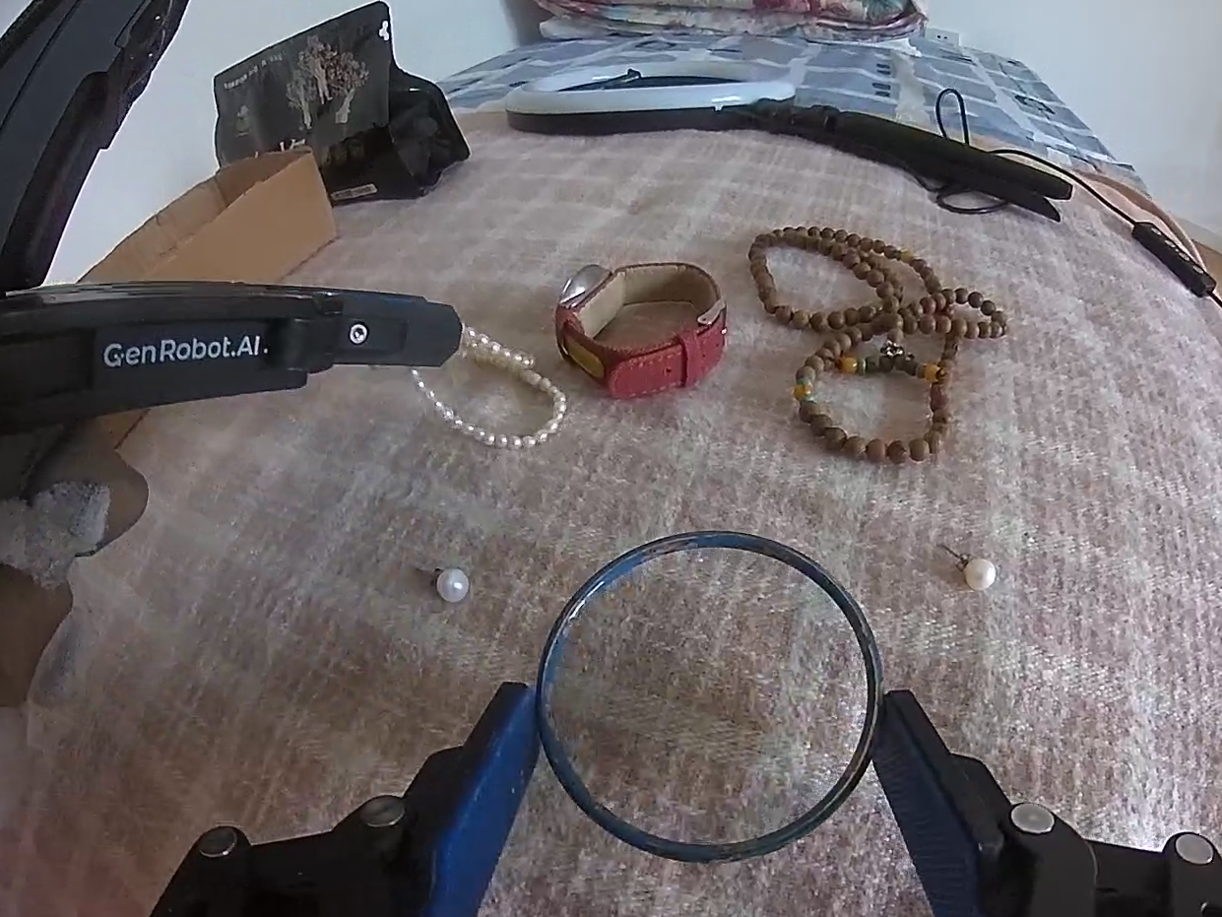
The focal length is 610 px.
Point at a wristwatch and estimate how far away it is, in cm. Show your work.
Position in the image: (594, 296)
Edges: (556, 333), (726, 327)
Apparent size = √((726 − 556)² + (333 − 327)²) = 170 px
Actual size ≈ 5.7 cm
Depth = focal length × actual size ÷ apparent size = 610 × 5.7 ÷ 170 = 20.5 cm
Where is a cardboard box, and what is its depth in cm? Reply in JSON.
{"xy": [254, 221], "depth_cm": 23.3}
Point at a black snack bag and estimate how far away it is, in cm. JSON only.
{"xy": [331, 93], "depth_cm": 27.4}
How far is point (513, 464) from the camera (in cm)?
17.8
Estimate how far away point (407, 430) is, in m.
0.19
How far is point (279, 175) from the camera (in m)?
0.23
